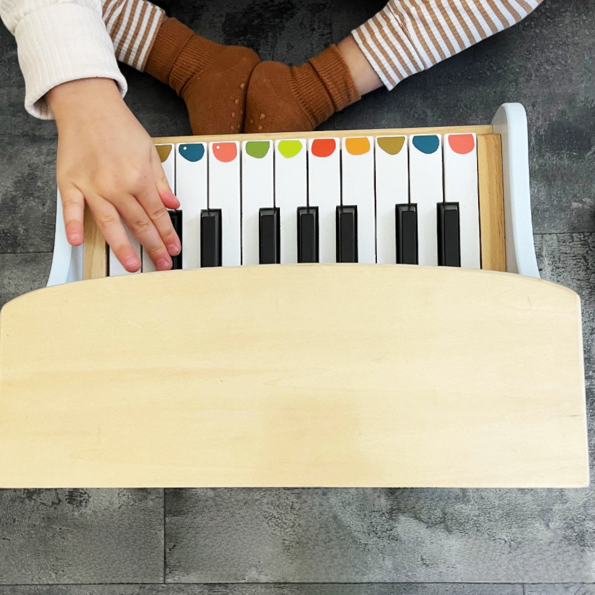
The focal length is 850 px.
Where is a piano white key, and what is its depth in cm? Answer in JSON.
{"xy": [464, 192], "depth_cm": 50.5}
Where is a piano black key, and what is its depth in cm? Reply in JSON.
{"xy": [448, 234], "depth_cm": 49.6}
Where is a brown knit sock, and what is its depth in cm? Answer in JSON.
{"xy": [298, 94], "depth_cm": 62.6}
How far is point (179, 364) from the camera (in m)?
0.427
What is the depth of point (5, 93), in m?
0.710
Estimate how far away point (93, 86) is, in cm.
49.0
